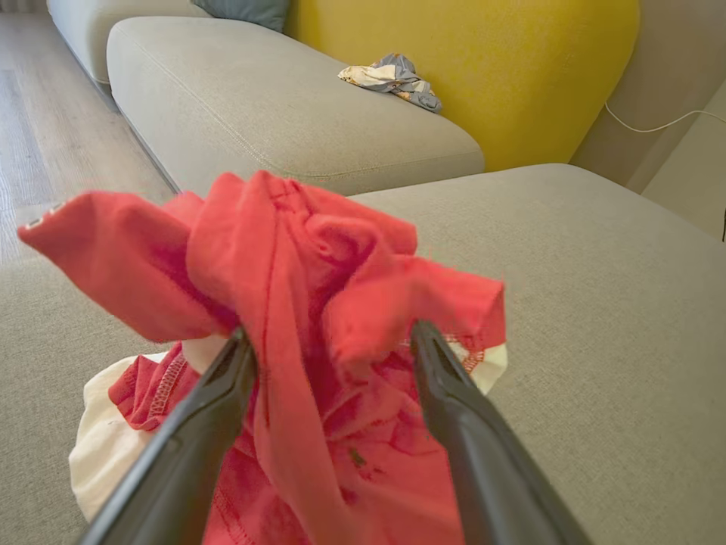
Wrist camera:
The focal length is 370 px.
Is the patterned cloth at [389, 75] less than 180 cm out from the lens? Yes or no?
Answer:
yes
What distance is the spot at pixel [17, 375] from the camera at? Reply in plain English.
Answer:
The estimated depth of the spot at pixel [17, 375] from the camera is 22 cm.
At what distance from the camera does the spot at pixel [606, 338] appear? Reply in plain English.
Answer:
In camera coordinates, the spot at pixel [606, 338] has a depth of 37 cm.
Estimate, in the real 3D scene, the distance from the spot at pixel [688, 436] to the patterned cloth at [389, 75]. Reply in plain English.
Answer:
The estimated distance from the patterned cloth at [389, 75] to the spot at pixel [688, 436] is 83 cm.
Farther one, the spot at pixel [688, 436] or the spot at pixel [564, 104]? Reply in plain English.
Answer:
Comparing how far the spot at pixel [688, 436] and the spot at pixel [564, 104] are from the camera, the farther is the spot at pixel [564, 104].
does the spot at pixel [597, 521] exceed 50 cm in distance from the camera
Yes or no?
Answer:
no
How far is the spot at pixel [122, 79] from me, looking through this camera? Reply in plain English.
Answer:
In this image, the depth of the spot at pixel [122, 79] is roughly 103 cm.
